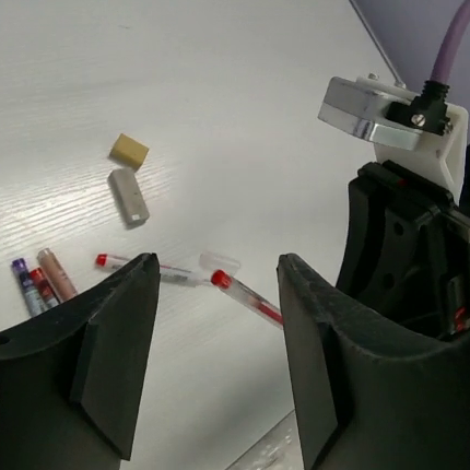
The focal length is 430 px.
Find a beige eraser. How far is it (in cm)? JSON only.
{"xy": [129, 152], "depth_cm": 42.2}
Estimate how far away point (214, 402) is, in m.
0.388
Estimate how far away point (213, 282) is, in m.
0.429
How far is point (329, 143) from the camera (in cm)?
59.6
